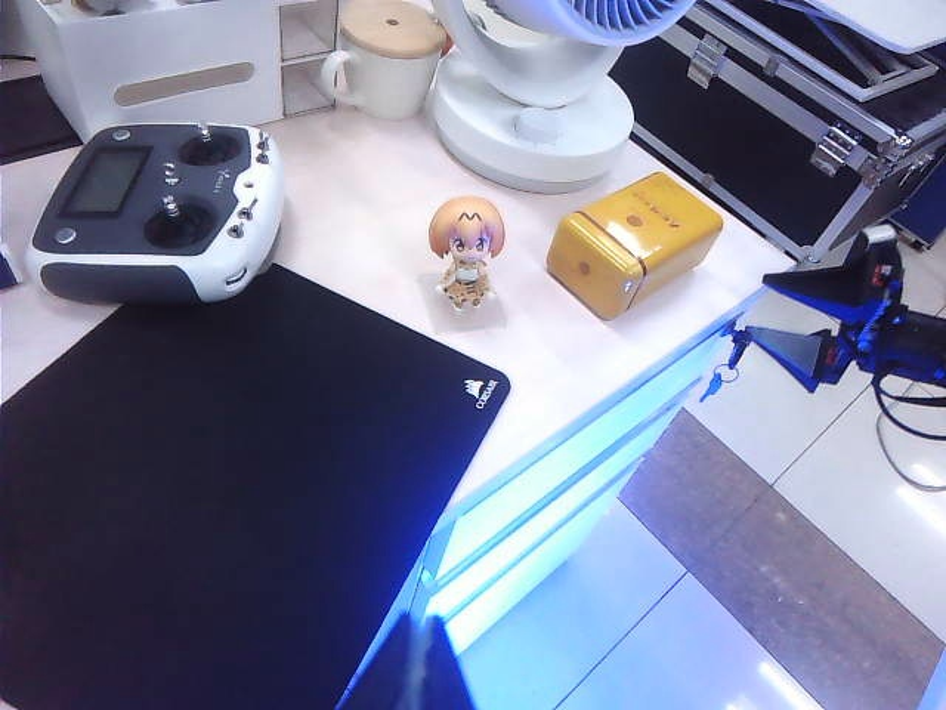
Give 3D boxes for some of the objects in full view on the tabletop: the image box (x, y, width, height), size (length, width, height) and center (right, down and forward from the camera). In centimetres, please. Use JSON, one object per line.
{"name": "anime figurine", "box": [429, 197, 77, 114], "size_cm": [5.3, 3.4, 9.8], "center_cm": [-1.0, -6.8, 50.6]}

